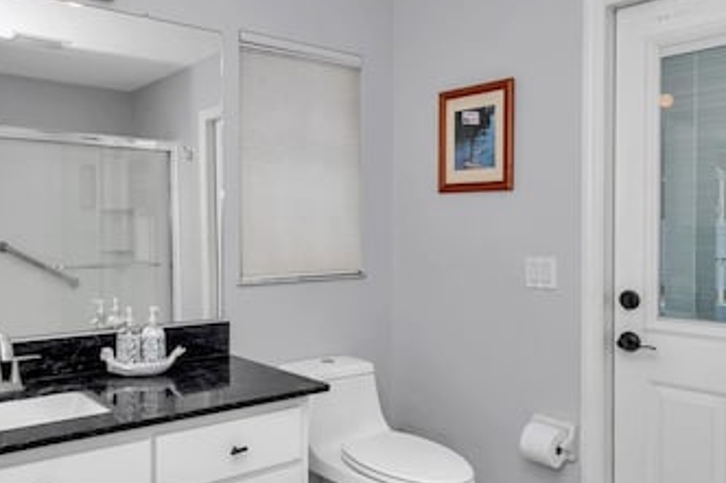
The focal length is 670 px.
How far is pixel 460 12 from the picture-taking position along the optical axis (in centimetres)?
284

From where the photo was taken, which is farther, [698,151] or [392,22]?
[392,22]

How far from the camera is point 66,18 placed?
2.06 metres

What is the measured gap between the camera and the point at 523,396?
2664 mm

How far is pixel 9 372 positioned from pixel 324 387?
38.0 inches

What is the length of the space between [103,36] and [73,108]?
0.27 meters

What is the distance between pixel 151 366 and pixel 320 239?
0.97 meters

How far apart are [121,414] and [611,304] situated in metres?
1.71

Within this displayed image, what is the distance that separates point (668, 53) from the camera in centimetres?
239

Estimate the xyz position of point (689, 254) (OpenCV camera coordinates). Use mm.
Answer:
(1026, 40, 2367)

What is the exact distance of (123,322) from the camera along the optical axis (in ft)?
7.30

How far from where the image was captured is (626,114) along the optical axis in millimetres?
2464

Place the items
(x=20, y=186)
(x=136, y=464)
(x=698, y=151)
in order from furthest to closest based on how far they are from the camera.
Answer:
(x=698, y=151) > (x=20, y=186) > (x=136, y=464)

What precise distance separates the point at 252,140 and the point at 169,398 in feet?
3.77

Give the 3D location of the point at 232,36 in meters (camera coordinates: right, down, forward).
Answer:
(-0.50, -0.79, 2.50)

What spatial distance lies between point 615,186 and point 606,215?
11 cm

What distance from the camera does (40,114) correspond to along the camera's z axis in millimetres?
2017

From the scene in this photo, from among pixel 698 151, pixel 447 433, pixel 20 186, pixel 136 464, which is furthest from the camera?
pixel 447 433

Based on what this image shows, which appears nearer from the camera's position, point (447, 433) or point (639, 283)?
point (639, 283)

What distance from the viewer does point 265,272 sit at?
2.66m

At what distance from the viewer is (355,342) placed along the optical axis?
9.71 ft

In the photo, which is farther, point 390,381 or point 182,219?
point 390,381

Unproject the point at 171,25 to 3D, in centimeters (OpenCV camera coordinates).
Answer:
(-69, -78, 231)
